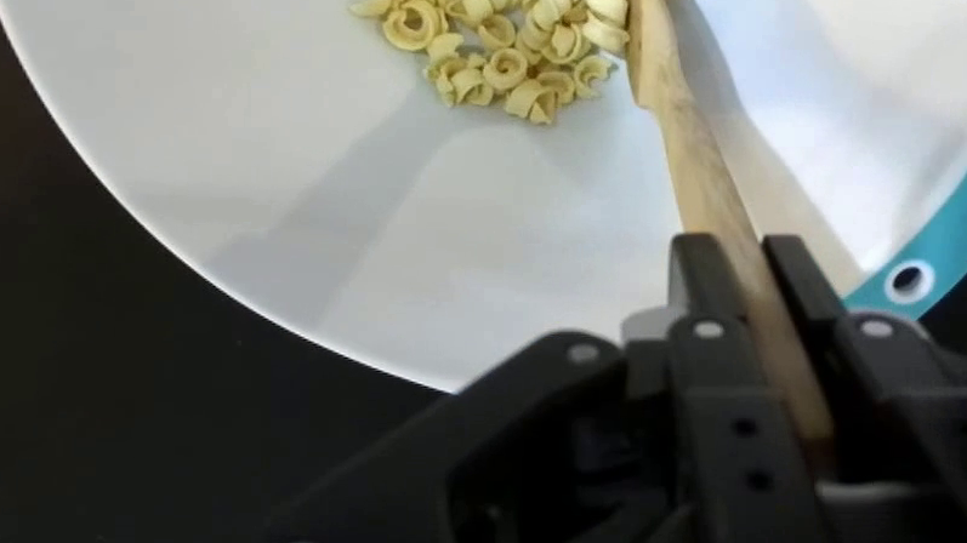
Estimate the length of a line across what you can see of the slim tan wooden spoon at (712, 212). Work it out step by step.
Physical size: about 1.3 cm
Opposite edges: (682, 224), (740, 201)
Apparent size = sqrt((740 - 682)^2 + (224 - 201)^2) = 62 px
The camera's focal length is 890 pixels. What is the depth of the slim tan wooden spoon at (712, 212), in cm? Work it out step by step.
Distance from the camera = focal length * physical size / apparent size = 890 * 1.3 / 62 = 18.7 cm
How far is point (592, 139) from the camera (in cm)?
37.9
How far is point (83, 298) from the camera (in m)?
0.453
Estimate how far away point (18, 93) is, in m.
0.419
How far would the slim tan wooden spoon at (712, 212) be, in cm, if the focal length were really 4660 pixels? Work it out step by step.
Distance from the camera = focal length * physical size / apparent size = 4660 * 1.3 / 62 = 97.7 cm
